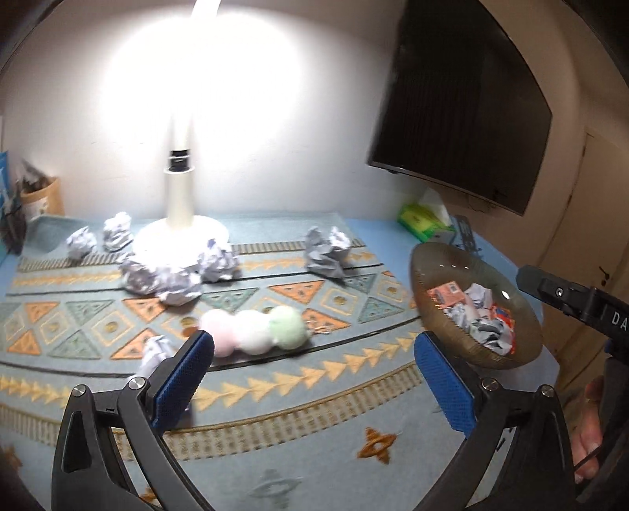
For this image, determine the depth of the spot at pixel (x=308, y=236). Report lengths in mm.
374 mm
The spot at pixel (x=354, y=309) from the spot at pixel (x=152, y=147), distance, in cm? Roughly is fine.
42 cm
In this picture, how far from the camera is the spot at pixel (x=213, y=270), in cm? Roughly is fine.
29 cm
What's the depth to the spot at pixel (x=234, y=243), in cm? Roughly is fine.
38 cm
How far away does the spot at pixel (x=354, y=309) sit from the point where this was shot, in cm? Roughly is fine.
32 cm
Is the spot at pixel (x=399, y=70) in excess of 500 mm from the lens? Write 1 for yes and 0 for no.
0
